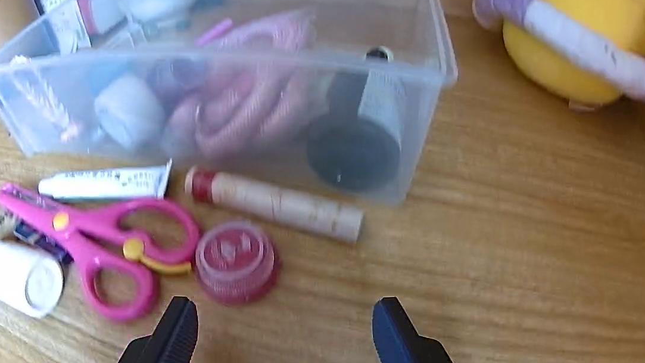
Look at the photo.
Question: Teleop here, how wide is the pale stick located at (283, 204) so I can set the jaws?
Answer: 0.015 meters

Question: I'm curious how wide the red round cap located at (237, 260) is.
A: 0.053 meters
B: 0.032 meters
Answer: B

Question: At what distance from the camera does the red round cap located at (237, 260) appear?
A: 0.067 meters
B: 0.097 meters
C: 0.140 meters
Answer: C

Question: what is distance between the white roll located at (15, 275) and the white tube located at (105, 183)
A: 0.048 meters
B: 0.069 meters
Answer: B

